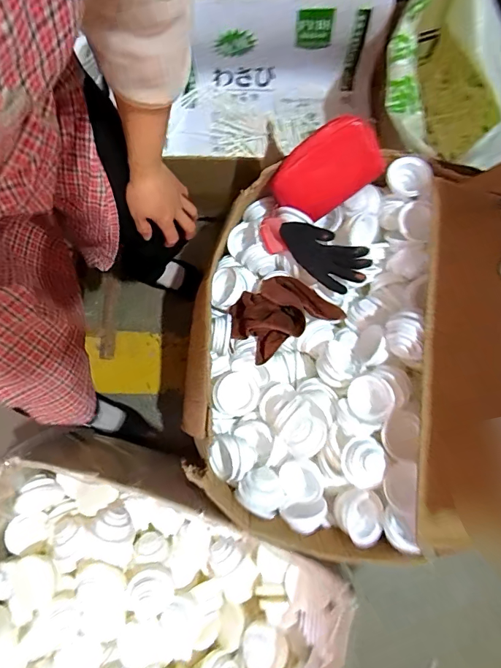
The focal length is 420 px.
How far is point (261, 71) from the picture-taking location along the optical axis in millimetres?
1115

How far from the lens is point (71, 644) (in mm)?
714

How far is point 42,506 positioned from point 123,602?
22.4cm

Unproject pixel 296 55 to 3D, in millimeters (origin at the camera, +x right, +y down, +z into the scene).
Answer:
(122, -734, 1072)

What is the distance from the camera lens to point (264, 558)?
75.7 centimetres

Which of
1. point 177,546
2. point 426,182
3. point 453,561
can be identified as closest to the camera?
point 426,182

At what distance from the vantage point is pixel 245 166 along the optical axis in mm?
904

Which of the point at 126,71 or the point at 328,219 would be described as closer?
the point at 126,71

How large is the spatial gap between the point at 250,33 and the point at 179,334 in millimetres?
765

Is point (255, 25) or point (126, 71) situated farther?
point (255, 25)

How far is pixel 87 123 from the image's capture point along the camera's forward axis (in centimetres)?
49.2

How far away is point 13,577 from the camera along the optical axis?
73.0 cm

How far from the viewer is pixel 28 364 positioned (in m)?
0.537

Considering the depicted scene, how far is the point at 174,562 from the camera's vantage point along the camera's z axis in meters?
0.779

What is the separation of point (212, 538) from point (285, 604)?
16.6cm

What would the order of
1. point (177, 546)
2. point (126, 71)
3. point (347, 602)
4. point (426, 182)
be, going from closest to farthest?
1. point (126, 71)
2. point (347, 602)
3. point (426, 182)
4. point (177, 546)

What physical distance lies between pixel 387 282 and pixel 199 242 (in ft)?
1.529

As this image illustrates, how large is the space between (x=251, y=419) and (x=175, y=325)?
1.244 feet

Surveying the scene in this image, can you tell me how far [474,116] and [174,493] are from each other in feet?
3.603

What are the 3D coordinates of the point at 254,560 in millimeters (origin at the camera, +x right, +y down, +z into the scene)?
(7, 412, 776)

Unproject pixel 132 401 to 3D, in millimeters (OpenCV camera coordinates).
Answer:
(-285, 162, 1012)

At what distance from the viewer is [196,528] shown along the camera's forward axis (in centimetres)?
80.1

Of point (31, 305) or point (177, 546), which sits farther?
point (177, 546)
